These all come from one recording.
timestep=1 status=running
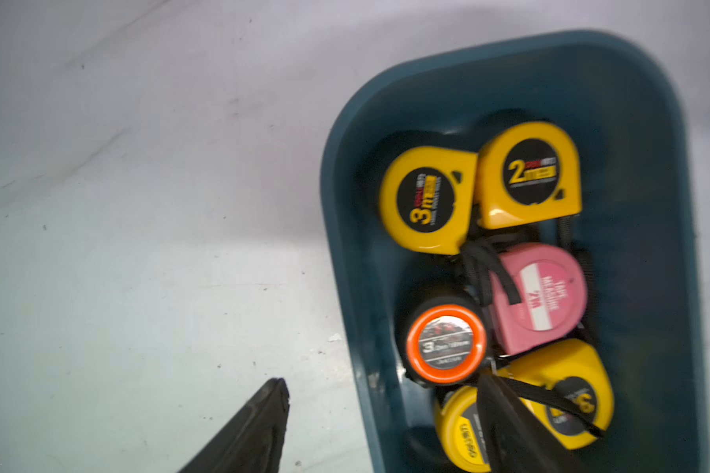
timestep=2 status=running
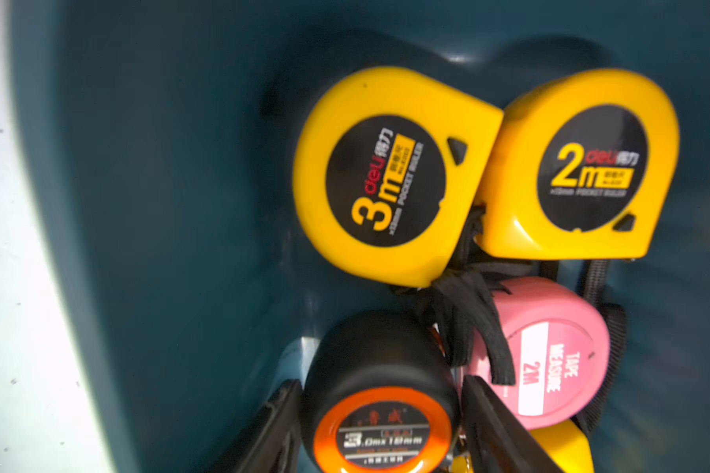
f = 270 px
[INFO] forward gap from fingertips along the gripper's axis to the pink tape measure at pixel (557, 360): 0.8 centimeters.
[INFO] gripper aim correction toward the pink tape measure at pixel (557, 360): Right 7.1 centimeters, up 0.3 centimeters.
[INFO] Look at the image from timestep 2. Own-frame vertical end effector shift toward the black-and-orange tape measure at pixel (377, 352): Up.
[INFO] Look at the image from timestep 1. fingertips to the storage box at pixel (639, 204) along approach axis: 6.7 centimeters.
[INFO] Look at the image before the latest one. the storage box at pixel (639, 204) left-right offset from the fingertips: Right 14.0 centimeters.
